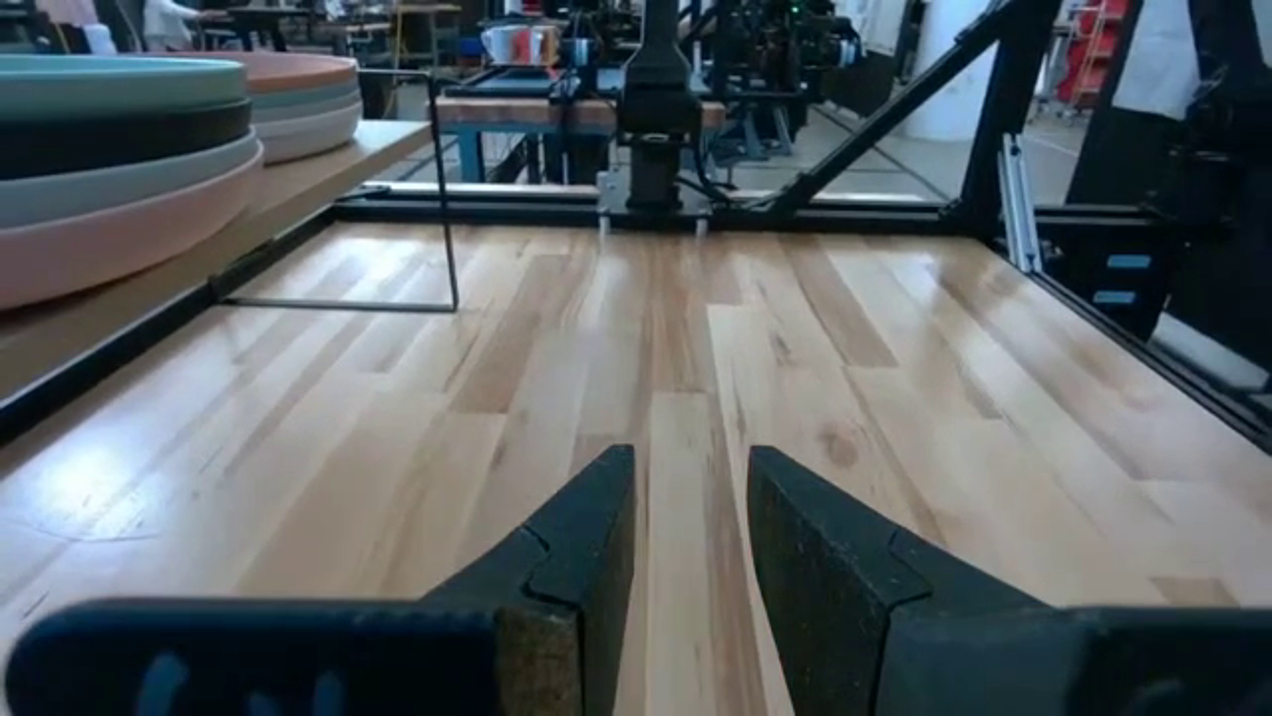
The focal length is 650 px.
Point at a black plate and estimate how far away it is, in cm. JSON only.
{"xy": [64, 146], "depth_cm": 15.6}
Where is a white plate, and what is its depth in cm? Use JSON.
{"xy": [50, 197], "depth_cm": 15.5}
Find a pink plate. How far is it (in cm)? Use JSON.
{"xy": [68, 255], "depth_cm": 16.3}
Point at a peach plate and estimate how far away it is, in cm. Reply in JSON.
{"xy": [267, 76], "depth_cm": 31.1}
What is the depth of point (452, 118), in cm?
166.2
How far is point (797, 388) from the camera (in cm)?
43.1
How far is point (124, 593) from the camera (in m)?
0.272
